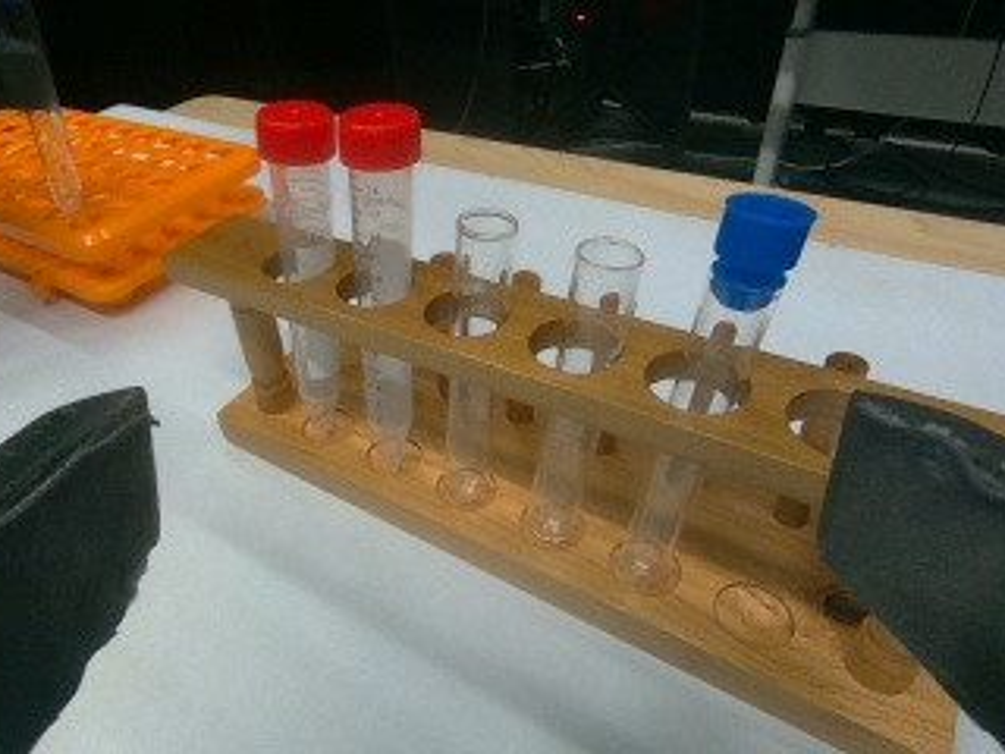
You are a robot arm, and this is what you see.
the blue cap at <767, 218> → the orange rack at <164, 177> length - 32.8 centimeters
max dimension of the blue cap at <767, 218> - 2.2 centimeters
the blue cap at <767, 218> - width - 1.5 centimeters
the red cap at <378, 127> width estimate - 1.9 centimeters
the red cap at <378, 127> z distance from camera - 16.2 centimeters
